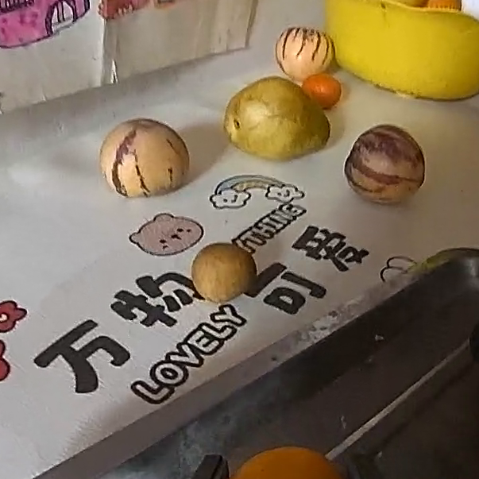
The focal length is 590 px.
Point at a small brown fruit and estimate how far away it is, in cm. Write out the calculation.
Position in the image: (225, 272)
Opposite edges: (193, 284), (253, 258)
Span in pixels = √((253 - 193)² + (284 - 258)²) = 65 px
Actual span ≈ 2.9 cm
Distance from the camera = focal length · actual span / span in pixels = 590 · 2.9 / 65 = 26.3 cm
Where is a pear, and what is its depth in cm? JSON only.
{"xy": [275, 119], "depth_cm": 34.8}
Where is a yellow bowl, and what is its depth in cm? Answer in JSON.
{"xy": [411, 48], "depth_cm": 46.3}
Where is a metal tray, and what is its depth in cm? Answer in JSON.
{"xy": [407, 351], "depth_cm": 25.6}
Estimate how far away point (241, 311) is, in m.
0.265
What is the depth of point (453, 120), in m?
0.495
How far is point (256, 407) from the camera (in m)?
0.209
